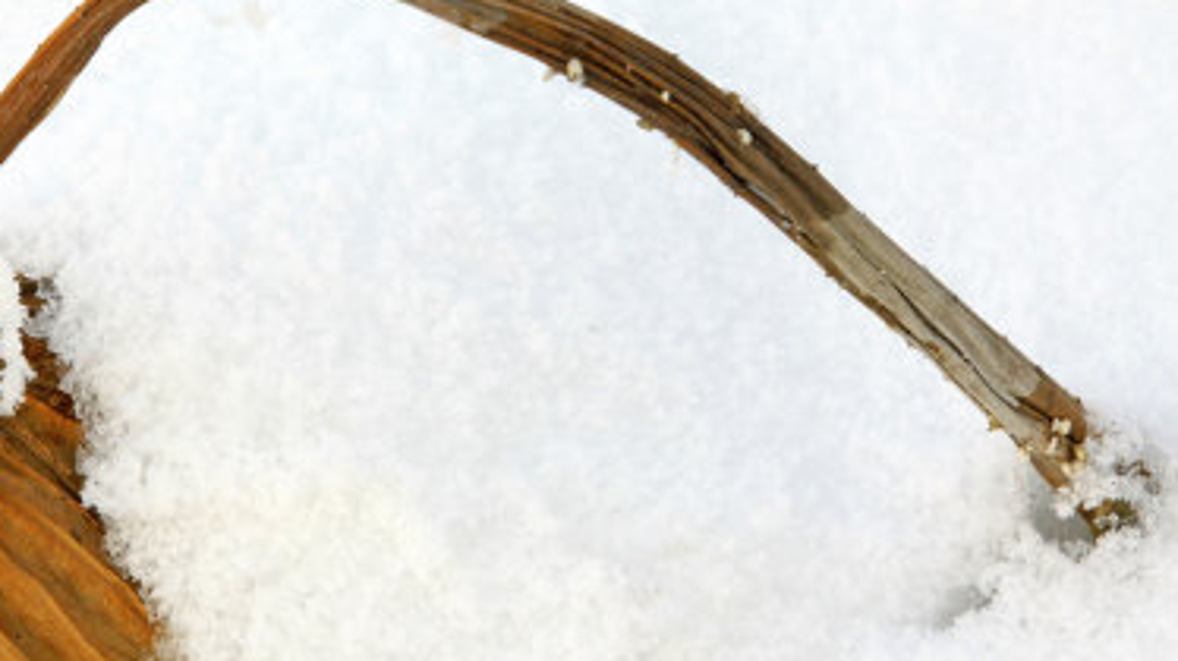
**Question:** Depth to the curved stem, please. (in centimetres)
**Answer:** 31.4 centimeters.

